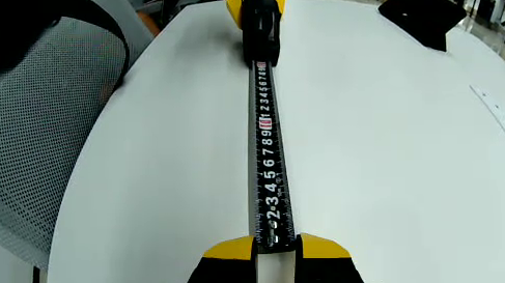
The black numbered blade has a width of 2.4 centimeters.
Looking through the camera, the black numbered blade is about 12.4 centimeters away.
